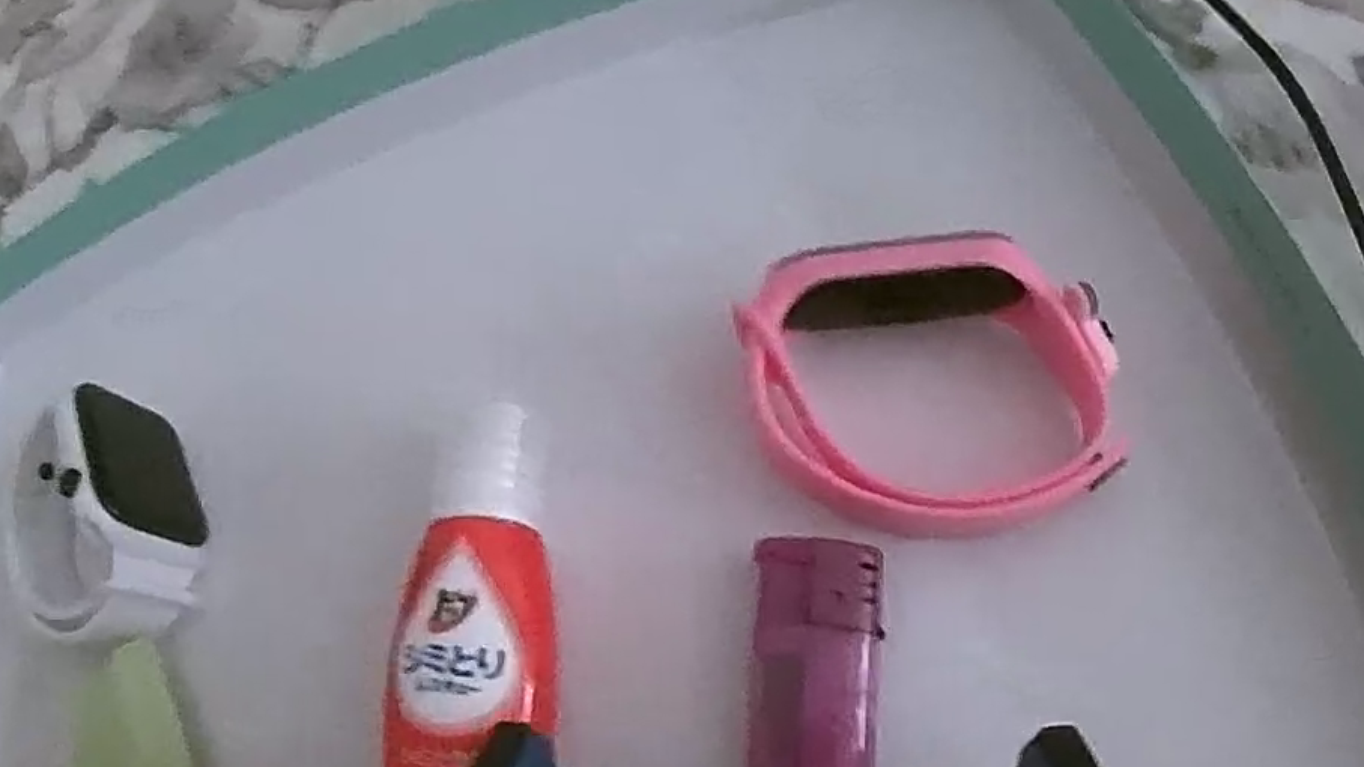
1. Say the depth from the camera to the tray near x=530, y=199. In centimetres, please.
The tray near x=530, y=199 sits about 18.3 centimetres away.
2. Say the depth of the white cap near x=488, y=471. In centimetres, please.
The white cap near x=488, y=471 sits about 14.3 centimetres away.
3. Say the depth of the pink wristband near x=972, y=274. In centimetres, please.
The pink wristband near x=972, y=274 sits about 14.9 centimetres away.
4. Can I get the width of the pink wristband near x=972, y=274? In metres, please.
It measures about 0.060 metres.
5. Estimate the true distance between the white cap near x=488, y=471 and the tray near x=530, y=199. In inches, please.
roughly 2.8 inches
